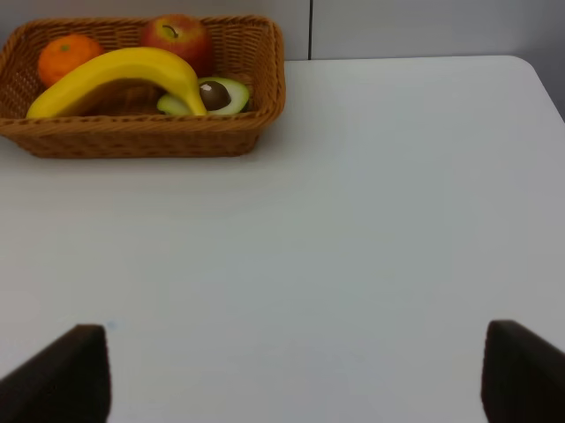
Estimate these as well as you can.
Prompt: Estimate the real-world distance between the spot at pixel (478, 98) and the spot at pixel (86, 343).
Response: ~21.8 inches

Prompt: Estimate the real-world distance between the spot at pixel (370, 222) and the spot at pixel (502, 299).
Response: ~4.7 inches

Prompt: Estimate the real-world distance between the spot at pixel (446, 312) and the spot at pixel (441, 167).
Response: ~6.3 inches

